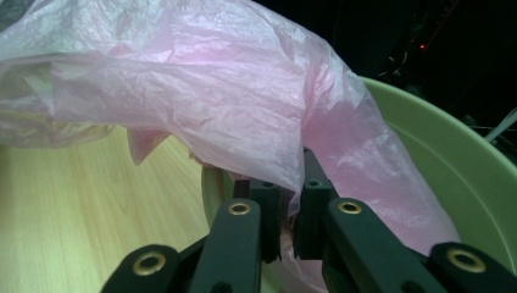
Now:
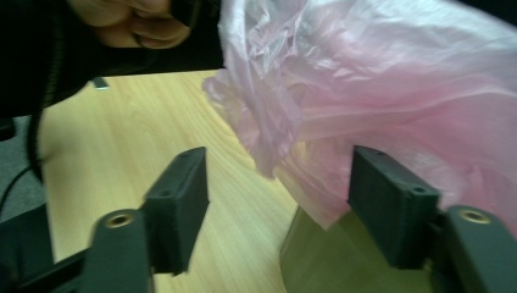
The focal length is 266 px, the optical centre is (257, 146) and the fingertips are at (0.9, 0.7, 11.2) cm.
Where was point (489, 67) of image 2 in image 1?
[240, 127]
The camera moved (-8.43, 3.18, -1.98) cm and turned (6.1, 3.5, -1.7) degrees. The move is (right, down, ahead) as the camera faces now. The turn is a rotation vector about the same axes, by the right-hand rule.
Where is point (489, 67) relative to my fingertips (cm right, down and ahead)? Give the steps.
Same point in image 1: (240, 127)
Lens distortion: small
Without the rotation = (240, 127) rotated by (-6.1, -3.5, 1.7) degrees = (224, 155)
Disparity in x = 224 - 489 = -265 px
Pixels from centre = 224 - 257 = -33 px
Depth = (focal length * move right - pixels from centre * move ahead) / disparity = (266 * (-8.43) - (-33) * (-1.98)) / (-265) = (-2242.38 - 65.34) / (-265) = -2307.72 / (-265) = 8.7 cm
Right of the camera = (x - centre x) * depth / focal length = (489 - 257) * 8.7 / 266 = 7.6 cm
Down from the camera = (y - centre y) * depth / focal length = (67 - 146) * 8.7 / 266 = -2.6 cm
Offset = (right, down, depth) - fingertips = (7.6, -2.6, 8.7) - (0.9, 0.7, 11.2) = (6.7, -3.3, -2.5) cm
Would closing now pinch that exact spot? no
